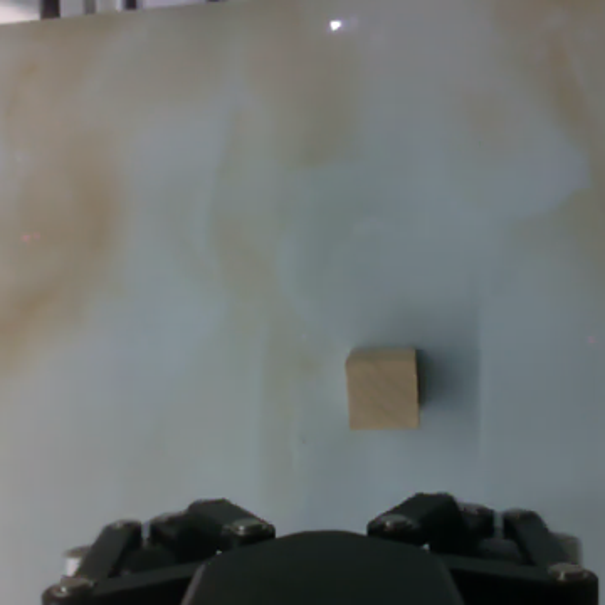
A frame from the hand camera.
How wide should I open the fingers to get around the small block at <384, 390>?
3.1cm

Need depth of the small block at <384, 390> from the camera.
32.7cm

